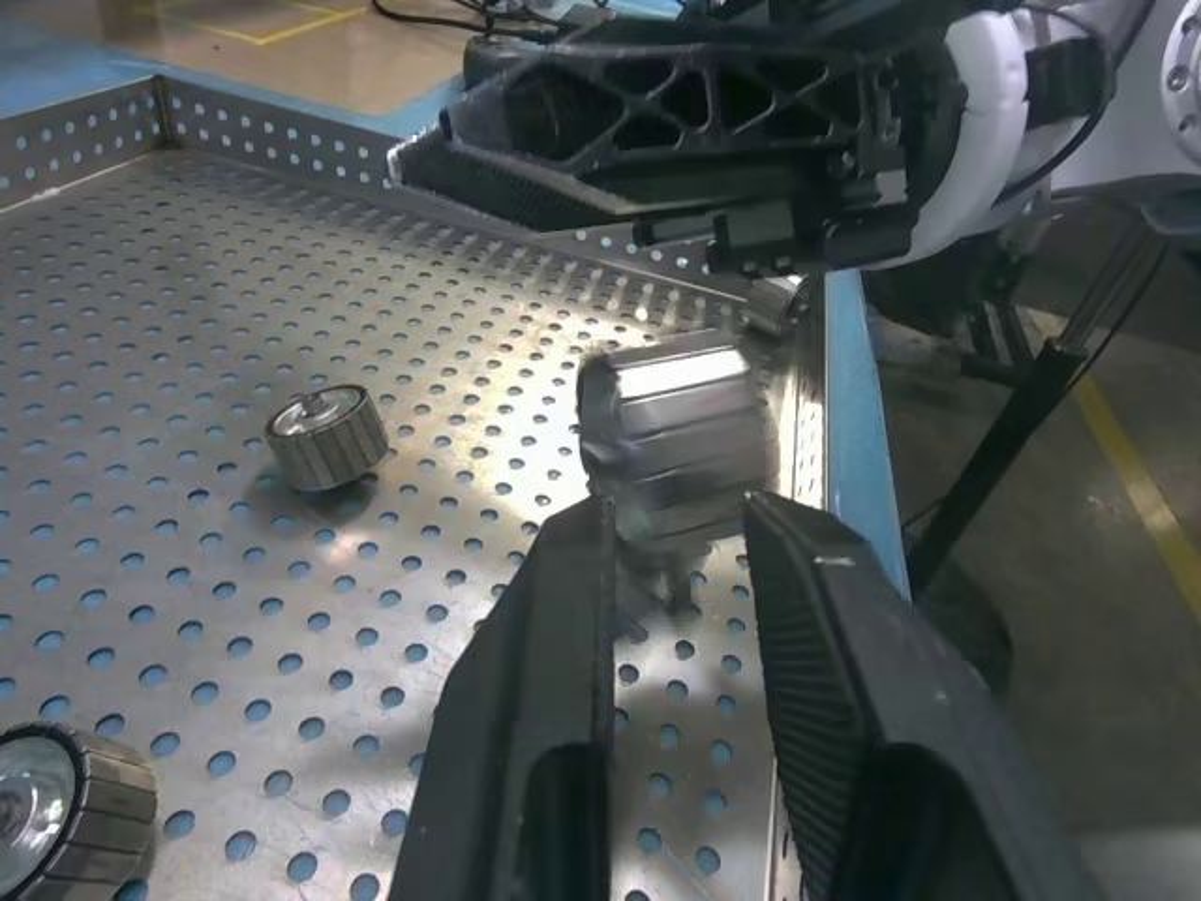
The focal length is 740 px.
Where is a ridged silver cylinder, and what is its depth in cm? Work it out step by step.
Pixel: (327, 440)
Edge pixels: (277, 460), (379, 416)
Apparent size = √((379 - 277)² + (460 - 416)²) = 111 px
True size ≈ 3.3 cm
Distance = focal length × true size / apparent size = 740 × 3.3 / 111 = 22.0 cm
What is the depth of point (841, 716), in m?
0.063
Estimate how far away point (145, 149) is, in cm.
41.1
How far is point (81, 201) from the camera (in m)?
0.361
